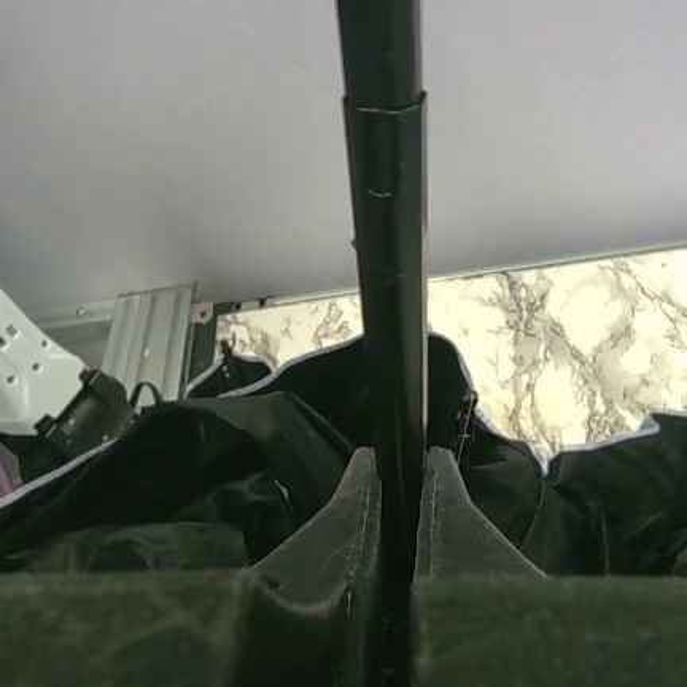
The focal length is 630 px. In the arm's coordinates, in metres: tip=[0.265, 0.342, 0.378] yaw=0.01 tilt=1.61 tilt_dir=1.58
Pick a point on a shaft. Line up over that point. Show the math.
Shaft: at (385, 236)
Where the gripper would land: below the picture
Offset right in the picture ≈ 0.002 m
Offset up in the picture ≈ -0.023 m (measured in the arm's xy plane; from this camera angle, the point appears above the landing spot)
Picture right, in the arm's axes = (cos(yaw), sin(yaw)) = (cos(0.01), sin(0.01)) = (1.000, 0.010)
Picture up, in the arm's axes = (-sin(yaw), cos(yaw)) = (-0.010, 1.000)
Move = offset right × picture right + offset up × picture up = 0.002 × (1.000, 0.010) + (-0.023) × (-0.010, 1.000) = (0.002, -0.023) m
Goal = tip + move = (0.265, 0.342) + (0.002, -0.023) = (0.267, 0.319) m
Distance to move = √(0.002² + (-0.023)²) = 0.023 m
Lined up before the move (within 0.02 m)? 0.023 ≥ 0.02, so no
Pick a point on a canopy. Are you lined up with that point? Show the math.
Canopy: at (163, 458)
Where the gripper would land: below the picture
Offset right in the picture ≈ -0.085 m
Offset up in the picture ≈ 0.033 m
Picture right, in the arm's axes = (cos(yaw), sin(yaw)) = (cos(0.01), sin(0.01)) = (1.000, 0.010)
Picture up, in the arm's axes = (-sin(yaw), cos(yaw)) = (-0.010, 1.000)
Move = offset right × picture right + offset up × picture up = -0.085 × (1.000, 0.010) + 0.033 × (-0.010, 1.000) = (-0.085, 0.032) m
Goal = tip + move = (0.265, 0.342) + (-0.085, 0.032) = (0.180, 0.374) m
Distance to move = √((-0.085)² + 0.032²) = 0.091 m
Lined up (within 0.02 m)? 0.091 ≥ 0.02, so no
